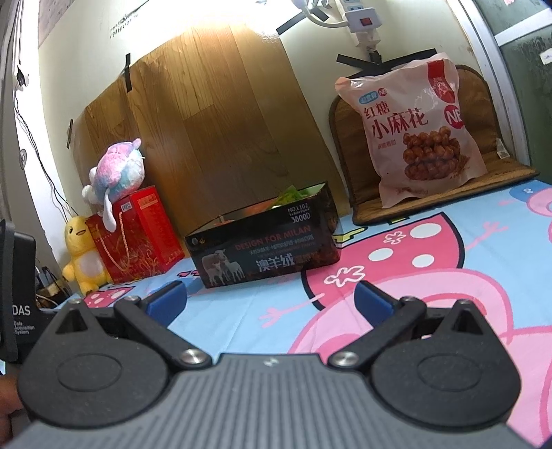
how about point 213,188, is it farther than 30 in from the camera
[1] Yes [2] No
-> 2
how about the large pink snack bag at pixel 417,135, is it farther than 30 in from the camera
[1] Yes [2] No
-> 2
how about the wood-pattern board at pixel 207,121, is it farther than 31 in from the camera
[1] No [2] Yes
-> 1
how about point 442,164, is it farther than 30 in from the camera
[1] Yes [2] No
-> 2
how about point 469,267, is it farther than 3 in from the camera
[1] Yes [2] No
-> 1
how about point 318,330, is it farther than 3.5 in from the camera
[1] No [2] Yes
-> 2
